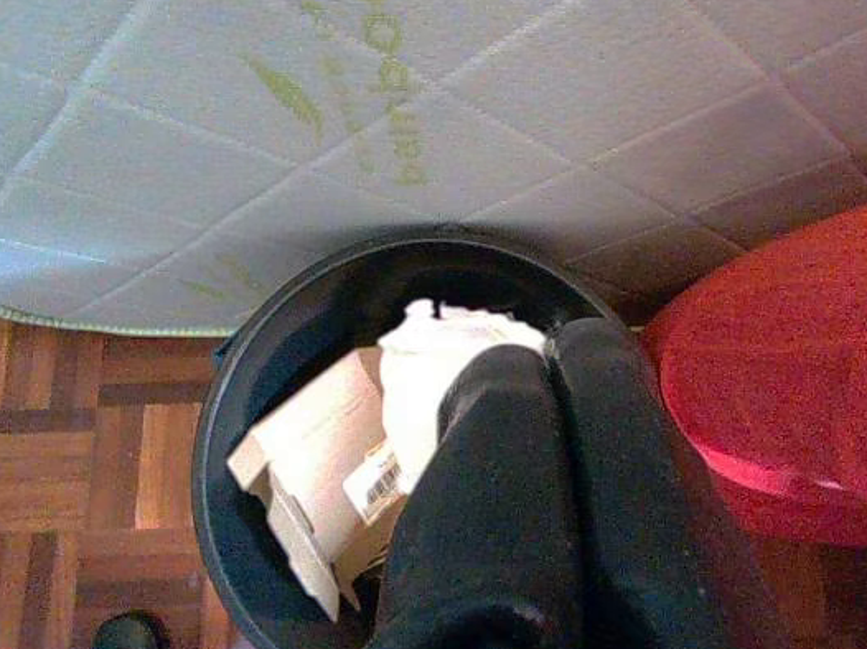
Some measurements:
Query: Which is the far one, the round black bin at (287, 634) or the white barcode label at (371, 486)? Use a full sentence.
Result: Comparing how far the round black bin at (287, 634) and the white barcode label at (371, 486) are from the camera, the farther is the white barcode label.
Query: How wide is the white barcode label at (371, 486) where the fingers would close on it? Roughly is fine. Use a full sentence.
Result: The span of the white barcode label at (371, 486) from edge to edge is 2 inches.
